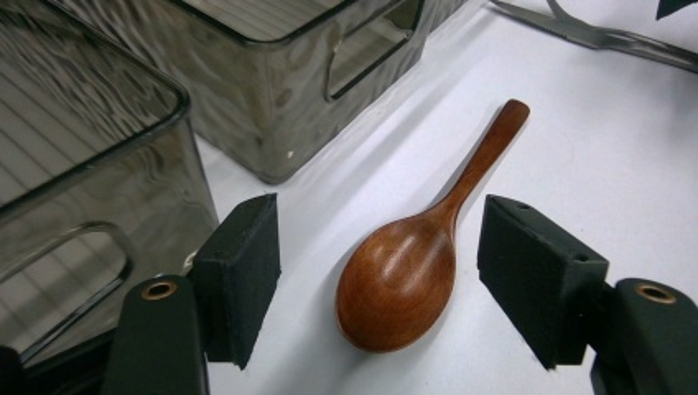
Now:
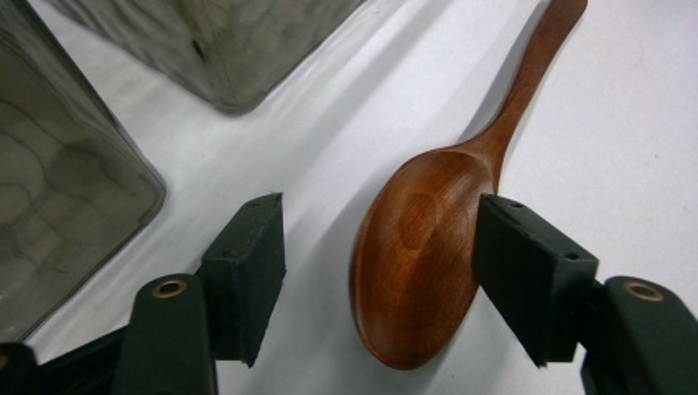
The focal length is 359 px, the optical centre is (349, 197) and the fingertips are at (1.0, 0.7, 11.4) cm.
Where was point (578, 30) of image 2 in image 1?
[523, 134]
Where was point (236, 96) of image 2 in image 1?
[276, 169]
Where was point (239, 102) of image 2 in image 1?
[277, 175]
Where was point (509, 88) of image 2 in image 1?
[462, 172]
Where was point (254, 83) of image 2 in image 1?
[290, 160]
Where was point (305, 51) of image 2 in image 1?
[326, 139]
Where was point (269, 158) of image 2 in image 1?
[296, 217]
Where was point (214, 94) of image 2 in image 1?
[260, 168]
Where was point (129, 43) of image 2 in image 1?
[201, 128]
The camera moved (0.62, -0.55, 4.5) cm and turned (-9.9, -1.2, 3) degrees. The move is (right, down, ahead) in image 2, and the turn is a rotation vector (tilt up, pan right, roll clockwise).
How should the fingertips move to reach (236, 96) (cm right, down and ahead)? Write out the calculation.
Match in image 1: (276, 169)
Lens distortion: small
Without the rotation = (276, 169) rotated by (9.9, 1.2, -3) degrees = (279, 109)
Parallax in x = 279 − 236 = 43 px
Pixels from centre = 279 − 349 = -70 px
Depth = (focal length × move right − pixels from centre × move ahead) ÷ parallax = (359 × 0.62 − (-70) × 4.5) ÷ 43 = (222.58 − (-315)) ÷ 43 = 537.58 ÷ 43 = 12.5 cm
Right of the camera = (x − centre x) × depth ÷ focal length = (236 − 349) × 12.5 ÷ 359 = -3.9 cm
Down from the camera = (y − centre y) × depth ÷ focal length = (96 − 197) × 12.5 ÷ 359 = -3.5 cm
From the fingertips = (right, down, depth) − fingertips = (-3.9, -3.5, 12.5) − (1.0, 0.7, 11.4) = (-4.9, -4.2, 1.1) cm
Between the fingers? no
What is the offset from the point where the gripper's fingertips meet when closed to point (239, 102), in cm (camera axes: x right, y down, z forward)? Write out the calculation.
Match in image 1: (277, 175)
Lens distortion: small
Without the rotation = (277, 175) rotated by (9.9, 1.2, -3) degrees = (280, 115)
Parallax in x = 280 − 239 = 41 px
Pixels from centre = 280 − 349 = -69 px
Depth = (focal length × move right − pixels from centre × move ahead) ÷ parallax = (359 × 0.62 − (-69) × 4.5) ÷ 41 = (222.58 − (-310.5)) ÷ 41 = 533.08 ÷ 41 = 13.0 cm
Right of the camera = (x − centre x) × depth ÷ focal length = (239 − 349) × 13.0 ÷ 359 = -4.0 cm
Down from the camera = (y − centre y) × depth ÷ focal length = (102 − 197) × 13.0 ÷ 359 = -3.4 cm
From the fingertips = (right, down, depth) − fingertips = (-4.0, -3.4, 13.0) − (1.0, 0.7, 11.4) = (-5.0, -4.1, 1.6) cm
Between the fingers? no
